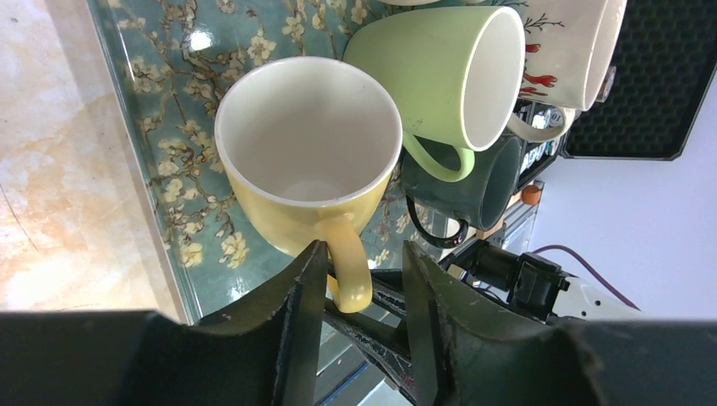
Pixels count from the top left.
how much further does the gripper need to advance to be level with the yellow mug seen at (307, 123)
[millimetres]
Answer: 70 millimetres
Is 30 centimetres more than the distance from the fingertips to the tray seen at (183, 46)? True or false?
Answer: True
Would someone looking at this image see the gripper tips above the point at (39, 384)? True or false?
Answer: True
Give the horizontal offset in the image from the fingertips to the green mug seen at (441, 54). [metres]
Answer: Right: 0.04 metres
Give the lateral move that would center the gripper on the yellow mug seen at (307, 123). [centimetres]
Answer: Left: 3 centimetres
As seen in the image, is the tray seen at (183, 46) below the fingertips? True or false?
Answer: False
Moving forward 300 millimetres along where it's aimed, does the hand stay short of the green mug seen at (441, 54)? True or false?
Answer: False
